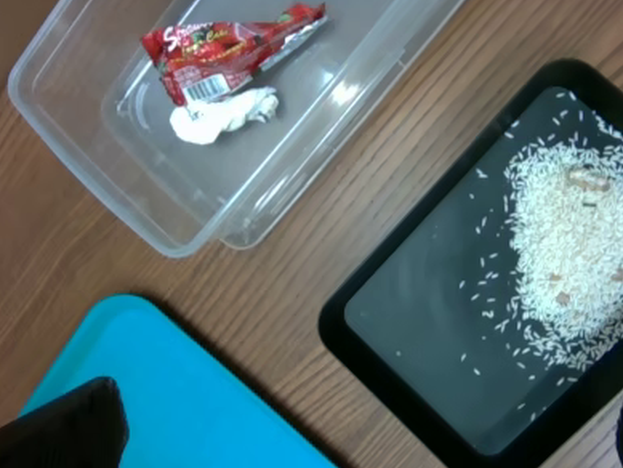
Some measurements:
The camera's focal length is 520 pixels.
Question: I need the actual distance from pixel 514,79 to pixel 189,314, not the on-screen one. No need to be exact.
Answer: 33 centimetres

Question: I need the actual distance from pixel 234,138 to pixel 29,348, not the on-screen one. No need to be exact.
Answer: 29 centimetres

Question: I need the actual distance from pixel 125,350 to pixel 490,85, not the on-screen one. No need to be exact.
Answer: 39 centimetres

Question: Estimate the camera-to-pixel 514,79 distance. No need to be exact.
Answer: 38 centimetres

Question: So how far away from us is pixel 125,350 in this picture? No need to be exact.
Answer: 49 centimetres

